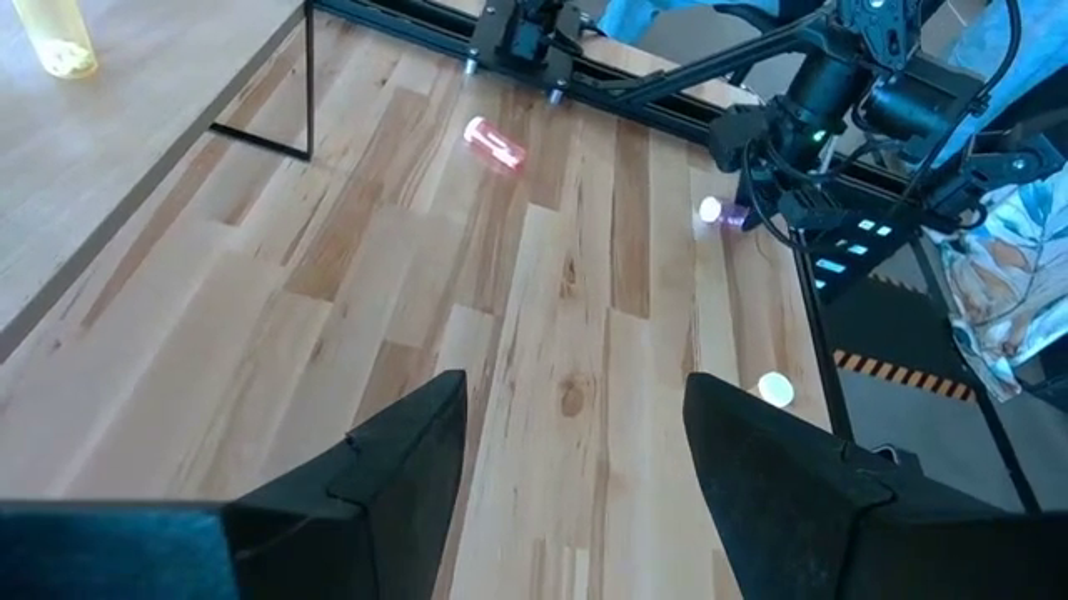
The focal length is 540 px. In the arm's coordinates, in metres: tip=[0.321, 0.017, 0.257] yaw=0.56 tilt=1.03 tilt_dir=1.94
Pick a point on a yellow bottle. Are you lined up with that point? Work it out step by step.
Yellow bottle: pixel (54, 25)
Where the gripper would land if lowered vertically: below the image
Error right in the image ~ -0.223 m
Error up in the image ~ 0.211 m
Image right, in the arm's axes = (cos(yaw), sin(yaw)) = (cos(0.56), sin(0.56)) = (0.847, 0.531)
Image up, in the arm's axes = (-sin(yaw), cos(yaw)) = (-0.531, 0.847)
Move = error right * image right + error up * image up = -0.223 * (0.847, 0.531) + 0.211 * (-0.531, 0.847) = (-0.301, 0.060) m
Goal = tip + move = (0.321, 0.017) + (-0.301, 0.060) = (0.020, 0.077) m
Length of the move = sqrt((-0.301)**2 + 0.060**2) = 0.307 m
Lined up (within 0.02 m)? 0.307 >= 0.02, so no
